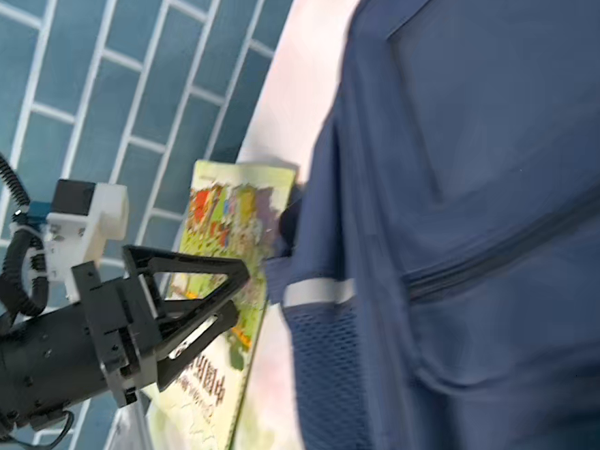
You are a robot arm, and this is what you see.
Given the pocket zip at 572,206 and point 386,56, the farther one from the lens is point 386,56.
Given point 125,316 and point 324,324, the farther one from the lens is point 125,316.
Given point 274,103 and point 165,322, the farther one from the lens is point 274,103.
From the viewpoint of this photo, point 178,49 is 45.7 cm away.
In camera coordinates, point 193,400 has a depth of 41.0 cm.
